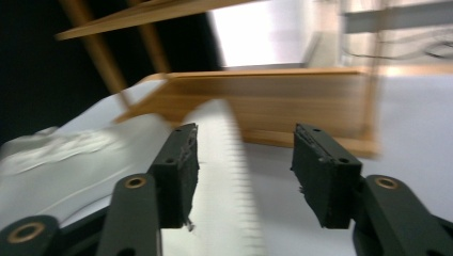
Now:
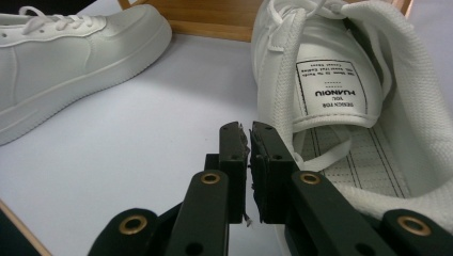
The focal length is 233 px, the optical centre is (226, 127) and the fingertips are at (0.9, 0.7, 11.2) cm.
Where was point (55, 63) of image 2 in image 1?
[64, 179]
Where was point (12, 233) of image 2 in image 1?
out of view
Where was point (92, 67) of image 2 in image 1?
[98, 178]
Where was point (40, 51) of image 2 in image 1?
[53, 170]
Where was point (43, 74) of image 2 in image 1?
[52, 190]
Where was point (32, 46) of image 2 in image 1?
[47, 167]
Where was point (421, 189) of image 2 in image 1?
out of view
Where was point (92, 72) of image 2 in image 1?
[98, 182]
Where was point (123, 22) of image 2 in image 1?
[130, 134]
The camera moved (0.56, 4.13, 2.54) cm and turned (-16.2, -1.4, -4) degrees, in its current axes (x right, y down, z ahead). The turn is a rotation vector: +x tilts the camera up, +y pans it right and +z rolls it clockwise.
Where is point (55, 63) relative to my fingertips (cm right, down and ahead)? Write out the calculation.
Same point in image 1: (64, 179)
Lens distortion: small
Corrected for the turn = (64, 179) rotated by (16.2, 1.4, 4) degrees = (74, 101)
Disparity in y = 101 - 63 = 38 px
Pixels from centre = 101 - 127 = -26 px
Depth = (focal length · move down - pixels from centre · move ahead) / disparity = (233 · 4.13 - (-26) · 2.54) / 38 = (962.29 - (-66.04)) / 38 = 1028.33 / 38 = 27.1 cm
Right of the camera ≈ -20.1 cm
Down from the camera ≈ -7.6 cm
From the fingertips = (right, down, depth) - fingertips = (-20.1, -7.6, 27.1) - (0.9, 0.7, 11.2) = (-21.0, -8.3, 15.9) cm
Would the fingertips close on that exact spot? no
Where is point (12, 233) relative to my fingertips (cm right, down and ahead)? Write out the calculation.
Same point in image 1: out of view, so can't triangulate
Estimated depth ≈ 20.1 cm
Right of the camera = (x - centre x) · depth / focal length = (12 - 226) · 20.1 / 233 = -18.5 cm
Down from the camera = (y - centre y) · depth / focal length = (233 - 127) · 20.1 / 233 = 9.1 cm
From the fingertips = (right, down, depth) - fingertips = (-18.5, 9.1, 20.1) - (0.9, 0.7, 11.2) = (-19.4, 8.4, 8.9) cm
Would the fingertips close on that exact spot? no
